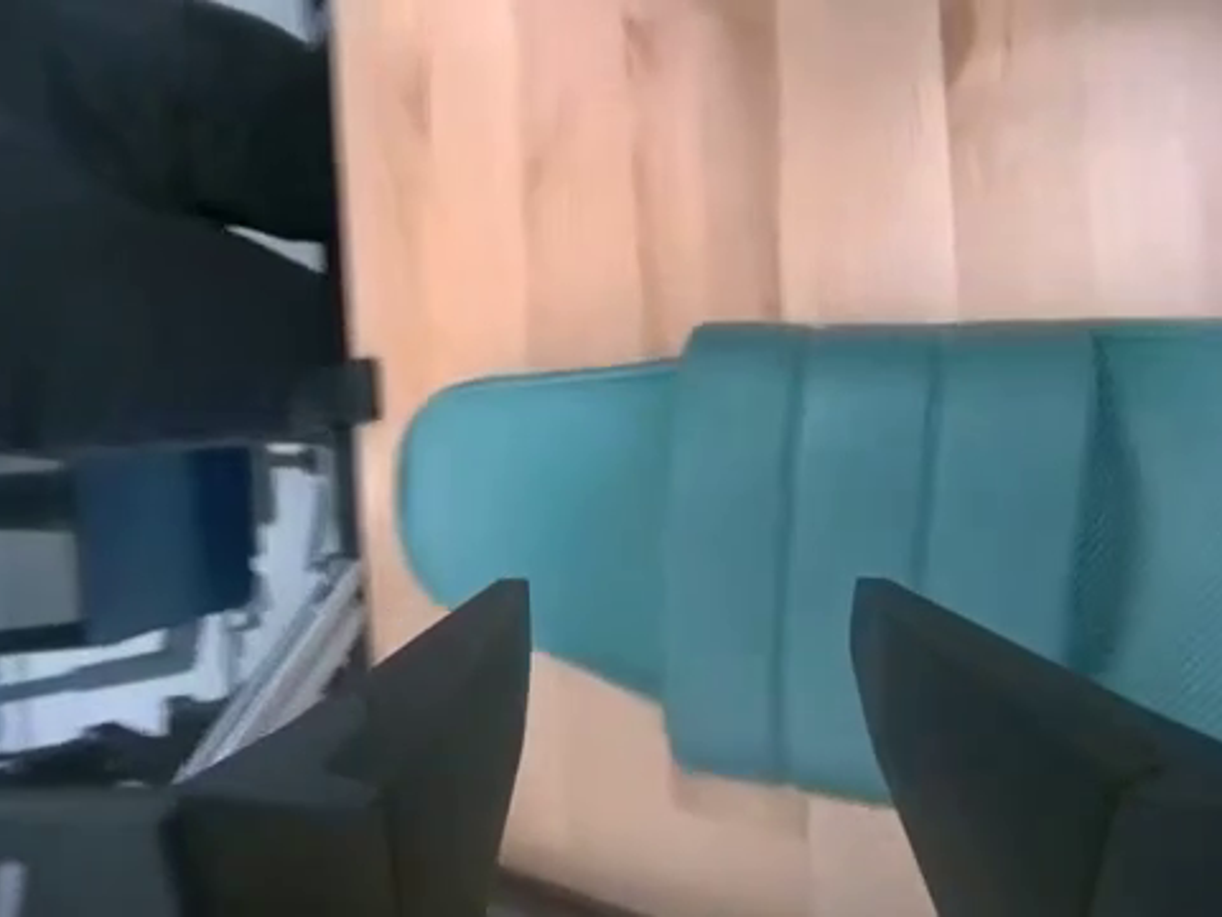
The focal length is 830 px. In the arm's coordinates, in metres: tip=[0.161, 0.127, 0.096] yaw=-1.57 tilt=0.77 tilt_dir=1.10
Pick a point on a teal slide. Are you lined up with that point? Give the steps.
Teal slide: at (1149, 487)
Going straight down, the gripper lands at: (874, 557)
Gap right in the picture ≈ 0.039 m
Gap up in the picture ≈ 0.013 m
Picture right, in the arm's axes = (cos(yaw), sin(yaw)) = (cos(-1.57), sin(-1.57)) = (0.001, -1.000)
Picture up, in the arm's axes = (-sin(yaw), cos(yaw)) = (1.000, 0.001)
Move = gap right × picture right + gap up × picture up = 0.039 × (0.001, -1.000) + 0.013 × (1.000, 0.001) = (0.013, -0.039) m
Target = tip + move = (0.161, 0.127) + (0.013, -0.039) = (0.174, 0.088) m
Distance to move = √(0.013² + (-0.039)²) = 0.041 m
Lined up (within 0.02 m)? 0.041 ≥ 0.02, so no
